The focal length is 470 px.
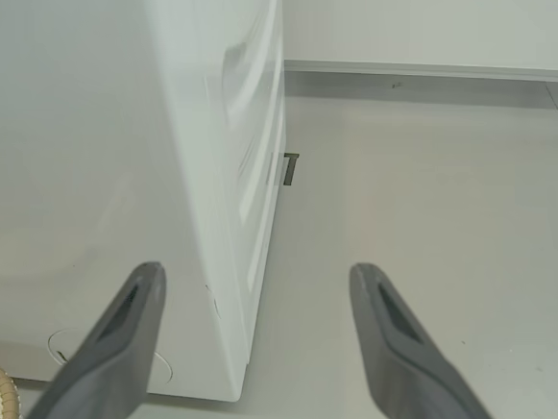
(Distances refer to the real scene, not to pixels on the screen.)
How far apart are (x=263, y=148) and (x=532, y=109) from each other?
1.846 ft

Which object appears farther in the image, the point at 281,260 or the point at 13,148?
the point at 281,260

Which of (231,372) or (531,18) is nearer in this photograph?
(231,372)

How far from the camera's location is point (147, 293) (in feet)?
0.293

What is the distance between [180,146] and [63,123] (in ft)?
0.181

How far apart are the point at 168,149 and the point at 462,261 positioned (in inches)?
17.92

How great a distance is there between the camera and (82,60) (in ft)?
0.621

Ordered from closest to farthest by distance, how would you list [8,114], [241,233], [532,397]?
[8,114] < [241,233] < [532,397]

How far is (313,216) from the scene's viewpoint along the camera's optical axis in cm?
62.2

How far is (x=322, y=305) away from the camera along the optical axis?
0.524 meters

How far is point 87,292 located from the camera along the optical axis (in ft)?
1.016

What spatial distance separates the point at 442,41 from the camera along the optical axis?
2.419ft

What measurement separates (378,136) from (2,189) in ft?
1.964

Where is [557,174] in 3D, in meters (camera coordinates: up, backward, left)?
(0.048, -0.689, -0.385)

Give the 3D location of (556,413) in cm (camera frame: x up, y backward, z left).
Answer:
(-18.8, -44.2, -25.5)

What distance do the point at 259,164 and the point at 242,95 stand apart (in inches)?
4.68

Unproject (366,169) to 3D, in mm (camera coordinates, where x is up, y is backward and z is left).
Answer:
(57, -697, -123)

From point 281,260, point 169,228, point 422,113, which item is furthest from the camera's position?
point 422,113

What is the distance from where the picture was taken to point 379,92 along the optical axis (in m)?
0.840

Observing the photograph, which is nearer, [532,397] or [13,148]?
[13,148]

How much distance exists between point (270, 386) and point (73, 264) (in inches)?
9.64

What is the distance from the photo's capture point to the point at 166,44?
0.186 metres

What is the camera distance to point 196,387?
395mm
